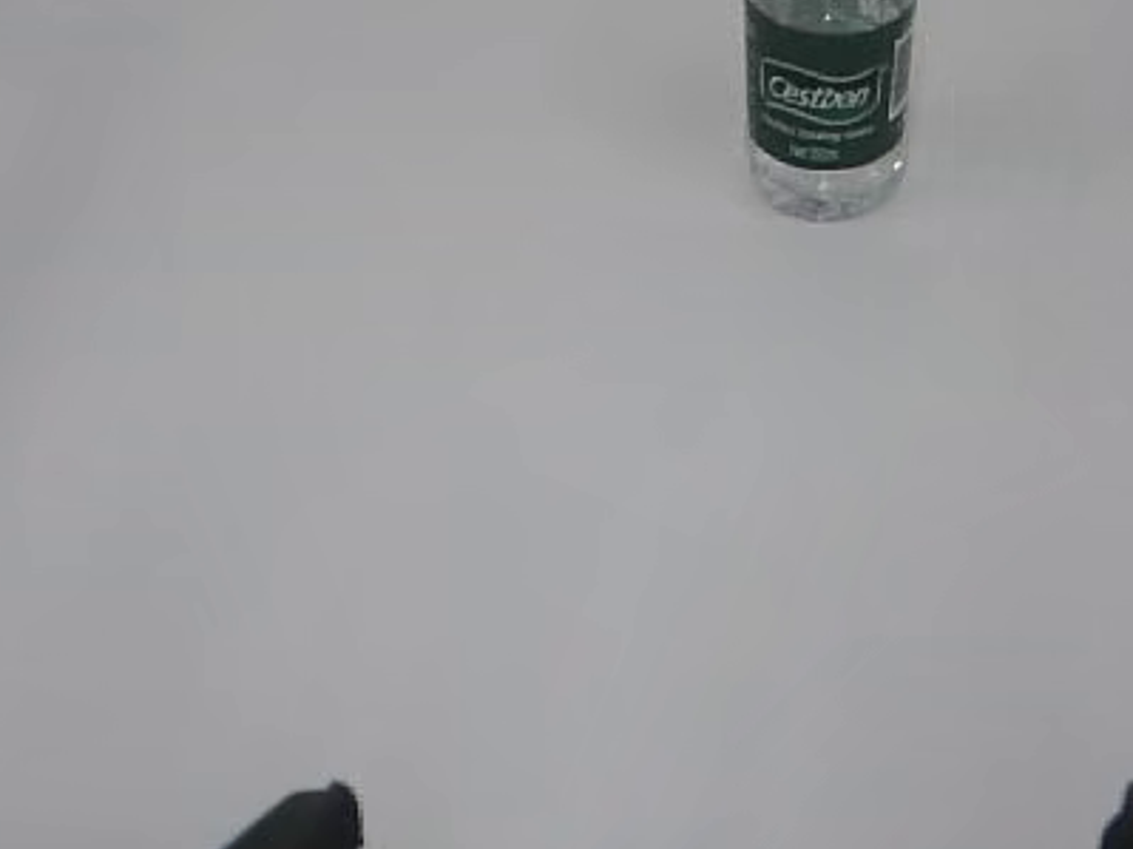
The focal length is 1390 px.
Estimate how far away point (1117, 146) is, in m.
0.533
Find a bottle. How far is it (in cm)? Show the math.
Pixel: (824, 63)
Endpoints: (745, 65), (910, 65)
Apparent span = 910 - 745 = 165 px
Physical span ~ 5.6 cm
Distance from the camera = focal length * physical span / apparent span = 1390 * 5.6 / 165 = 47.2 cm
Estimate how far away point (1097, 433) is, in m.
0.447
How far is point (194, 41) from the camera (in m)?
0.585
